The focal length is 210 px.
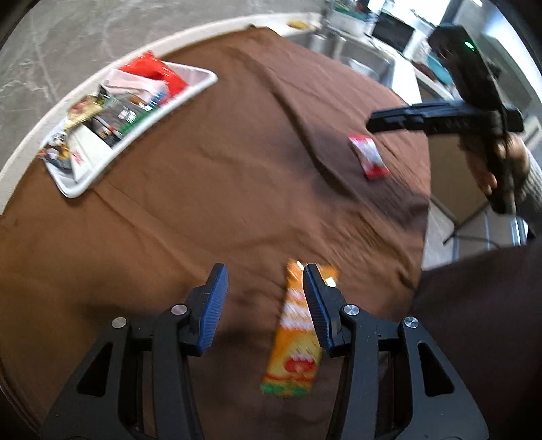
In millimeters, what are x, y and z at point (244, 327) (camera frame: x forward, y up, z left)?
(171, -100, 20)

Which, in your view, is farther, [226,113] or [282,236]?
[226,113]

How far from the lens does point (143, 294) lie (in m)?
0.167

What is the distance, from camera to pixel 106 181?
213mm

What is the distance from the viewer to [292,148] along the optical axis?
0.888ft

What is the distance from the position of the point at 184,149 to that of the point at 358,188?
232 mm

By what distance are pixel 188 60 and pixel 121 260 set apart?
18.21 inches

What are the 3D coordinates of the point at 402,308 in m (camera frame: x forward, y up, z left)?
(0.193, -0.108, -0.161)

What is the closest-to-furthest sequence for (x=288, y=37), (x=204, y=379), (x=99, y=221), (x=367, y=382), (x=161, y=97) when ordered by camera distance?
(x=367, y=382) < (x=204, y=379) < (x=99, y=221) < (x=161, y=97) < (x=288, y=37)

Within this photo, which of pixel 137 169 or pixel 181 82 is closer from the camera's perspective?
pixel 137 169

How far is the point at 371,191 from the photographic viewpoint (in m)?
0.260

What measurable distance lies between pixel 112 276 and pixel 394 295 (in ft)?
1.013

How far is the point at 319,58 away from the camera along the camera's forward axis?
457mm

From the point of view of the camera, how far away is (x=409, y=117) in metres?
0.190

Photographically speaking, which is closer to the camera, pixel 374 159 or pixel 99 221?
pixel 99 221

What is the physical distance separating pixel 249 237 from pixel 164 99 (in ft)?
0.827

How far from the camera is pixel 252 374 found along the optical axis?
15.0cm

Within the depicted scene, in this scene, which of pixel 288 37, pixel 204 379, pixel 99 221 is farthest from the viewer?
pixel 288 37

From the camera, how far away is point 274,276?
19.5 cm

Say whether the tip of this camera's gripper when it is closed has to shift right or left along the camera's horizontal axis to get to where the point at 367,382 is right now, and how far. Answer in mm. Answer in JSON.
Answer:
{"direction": "right", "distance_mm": 30}

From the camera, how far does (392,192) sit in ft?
0.873

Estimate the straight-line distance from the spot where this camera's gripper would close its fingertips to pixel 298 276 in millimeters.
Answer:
74

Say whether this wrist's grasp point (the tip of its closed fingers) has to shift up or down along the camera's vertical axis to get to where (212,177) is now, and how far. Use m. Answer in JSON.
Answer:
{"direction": "up", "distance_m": 0.080}

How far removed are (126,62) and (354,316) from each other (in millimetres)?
508

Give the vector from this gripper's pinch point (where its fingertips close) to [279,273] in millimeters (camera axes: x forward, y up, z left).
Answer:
(66, -20, -13)

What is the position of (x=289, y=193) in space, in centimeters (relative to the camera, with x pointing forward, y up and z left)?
(23.8, 2.6, -2.7)

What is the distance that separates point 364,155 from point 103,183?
1.228 ft
